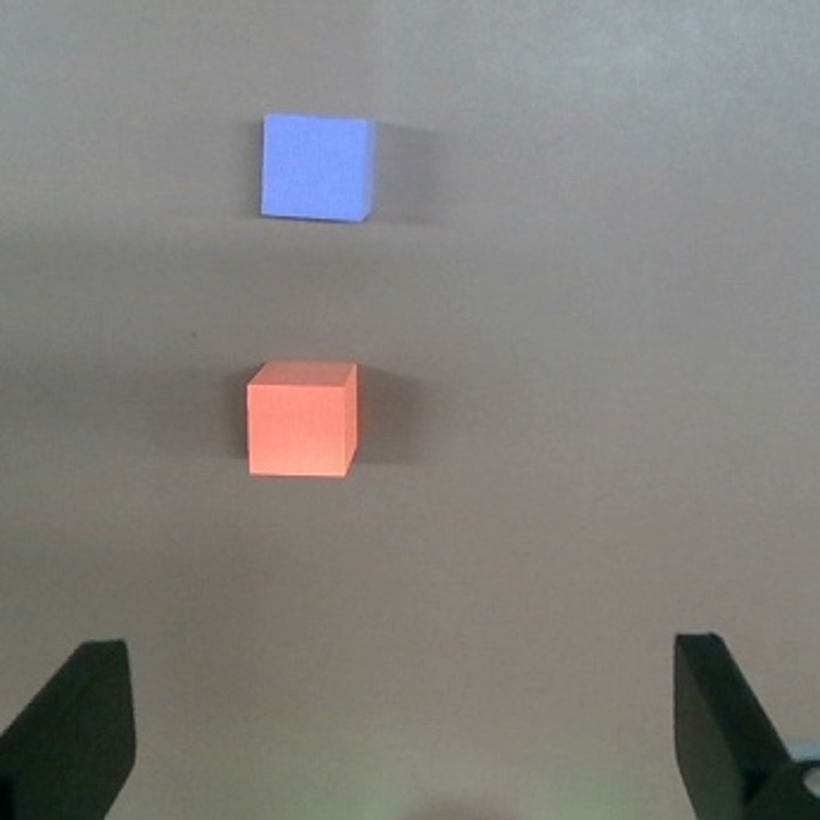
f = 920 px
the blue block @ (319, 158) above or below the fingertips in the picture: above
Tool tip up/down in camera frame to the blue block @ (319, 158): up
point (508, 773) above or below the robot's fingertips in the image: below
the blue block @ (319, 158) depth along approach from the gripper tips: 39.8 centimetres
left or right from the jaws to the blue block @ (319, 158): left
